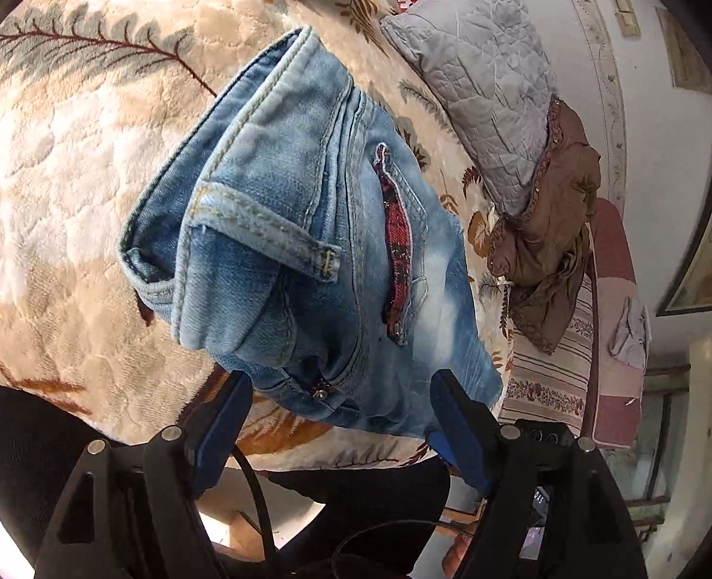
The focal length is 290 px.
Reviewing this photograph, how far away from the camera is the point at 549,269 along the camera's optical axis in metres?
0.615

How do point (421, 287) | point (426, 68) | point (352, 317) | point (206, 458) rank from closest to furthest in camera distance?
point (206, 458)
point (352, 317)
point (421, 287)
point (426, 68)

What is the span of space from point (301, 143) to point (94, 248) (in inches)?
3.74

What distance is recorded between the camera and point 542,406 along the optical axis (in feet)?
2.119

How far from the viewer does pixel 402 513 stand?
0.333m

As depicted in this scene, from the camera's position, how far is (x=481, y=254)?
0.572 metres

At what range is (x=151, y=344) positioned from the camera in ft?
0.344

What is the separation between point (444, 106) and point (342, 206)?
0.494 m

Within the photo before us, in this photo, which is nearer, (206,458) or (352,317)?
(206,458)

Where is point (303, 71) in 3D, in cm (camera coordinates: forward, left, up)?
(9.6, 2.0, 9.2)

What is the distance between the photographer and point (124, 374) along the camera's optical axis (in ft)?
0.311

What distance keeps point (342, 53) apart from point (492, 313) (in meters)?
0.585

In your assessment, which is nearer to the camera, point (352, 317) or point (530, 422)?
point (352, 317)

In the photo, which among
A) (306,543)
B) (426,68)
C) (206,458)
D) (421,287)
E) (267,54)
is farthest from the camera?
(426,68)

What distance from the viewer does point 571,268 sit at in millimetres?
600

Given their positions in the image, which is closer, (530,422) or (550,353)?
(530,422)

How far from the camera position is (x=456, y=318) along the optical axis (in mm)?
323

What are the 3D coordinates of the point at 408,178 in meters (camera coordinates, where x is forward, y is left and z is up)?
(0.195, -0.038, 0.079)

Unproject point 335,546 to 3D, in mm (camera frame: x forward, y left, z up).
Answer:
(289, 22, -362)

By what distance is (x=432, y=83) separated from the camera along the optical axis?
40.9 cm

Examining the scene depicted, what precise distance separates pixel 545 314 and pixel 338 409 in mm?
750

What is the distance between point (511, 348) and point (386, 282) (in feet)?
2.362

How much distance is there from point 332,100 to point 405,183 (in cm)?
8.8
